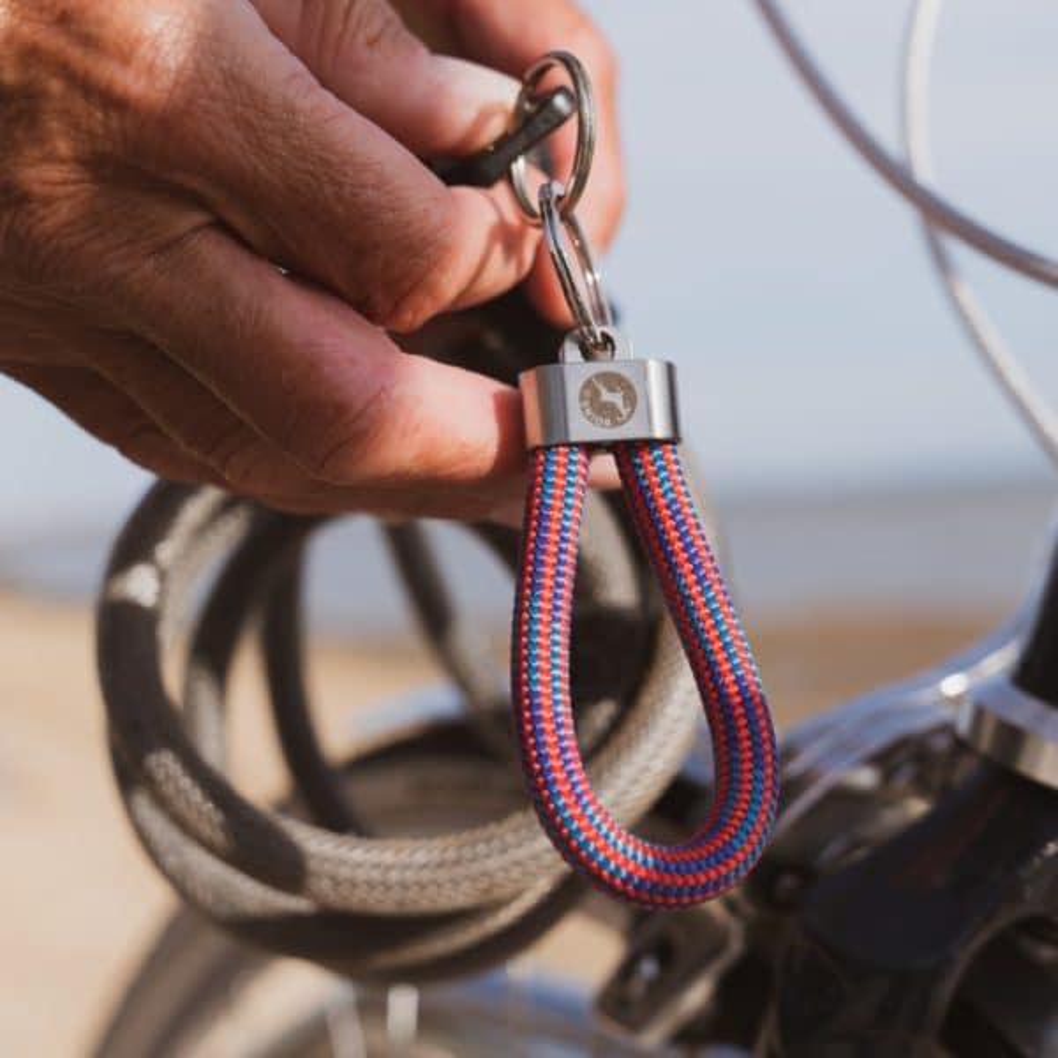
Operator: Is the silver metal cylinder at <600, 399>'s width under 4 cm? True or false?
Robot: True
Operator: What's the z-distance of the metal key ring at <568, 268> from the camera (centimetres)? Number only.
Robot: 38.4
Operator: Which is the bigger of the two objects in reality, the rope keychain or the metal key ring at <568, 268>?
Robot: rope keychain
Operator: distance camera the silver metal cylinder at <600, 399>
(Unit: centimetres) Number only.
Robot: 37.5
